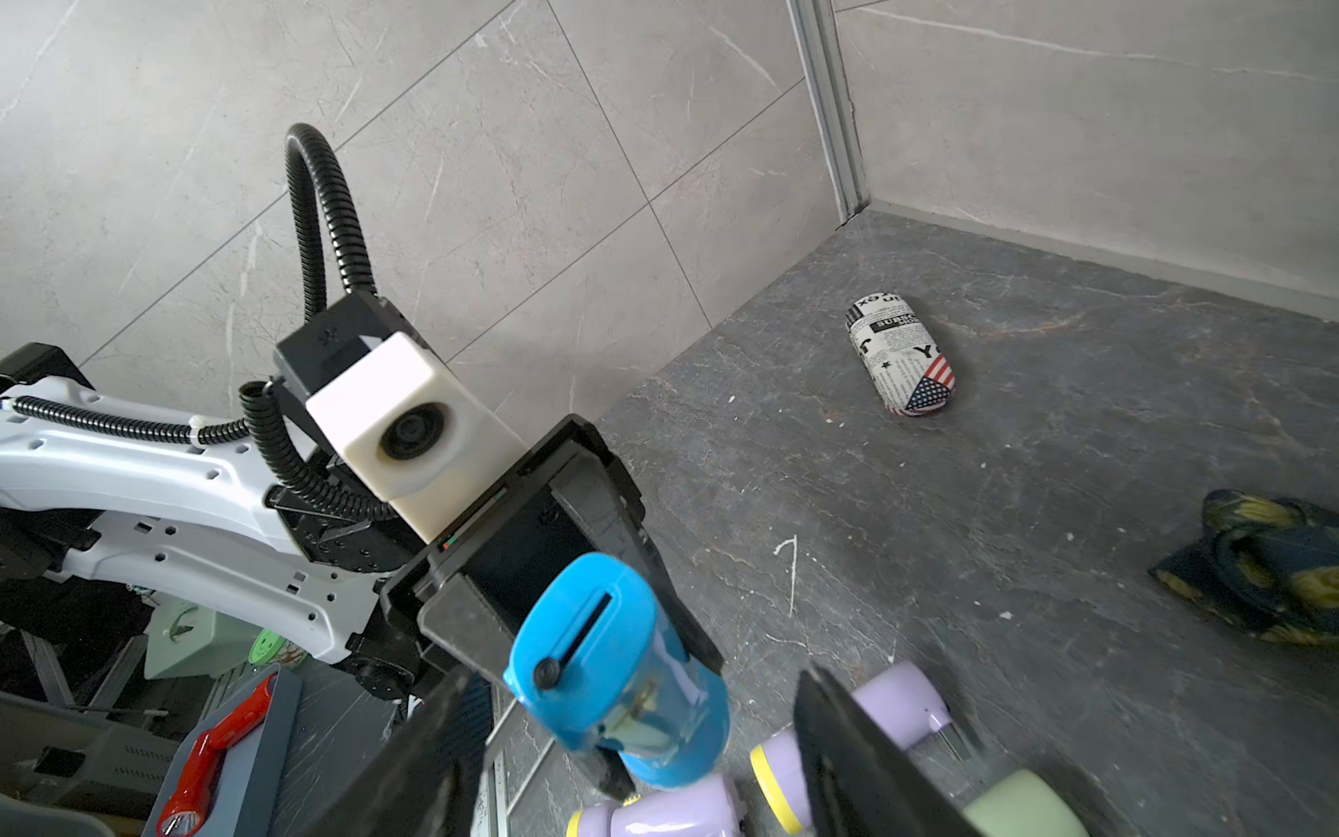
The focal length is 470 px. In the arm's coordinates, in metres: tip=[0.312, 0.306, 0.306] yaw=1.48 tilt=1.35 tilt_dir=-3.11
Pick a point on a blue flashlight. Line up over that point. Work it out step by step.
Blue flashlight: pixel (616, 666)
Where the gripper would land: below the image
Offset right in the image ≈ -0.006 m
Offset up in the image ≈ 0.003 m
Image right, in the arm's axes = (cos(yaw), sin(yaw)) = (cos(1.48), sin(1.48)) = (0.091, 0.996)
Image up, in the arm's axes = (-sin(yaw), cos(yaw)) = (-0.996, 0.091)
Move = offset right · image right + offset up · image up = -0.006 · (0.091, 0.996) + 0.003 · (-0.996, 0.091) = (-0.004, -0.006) m
Target = tip + move = (0.312, 0.306) + (-0.004, -0.006) = (0.308, 0.300) m
Length of the move = √((-0.004)² + (-0.006)²) = 0.007 m
Lined up before the move (within 0.02 m)? 0.007 < 0.02, so yes
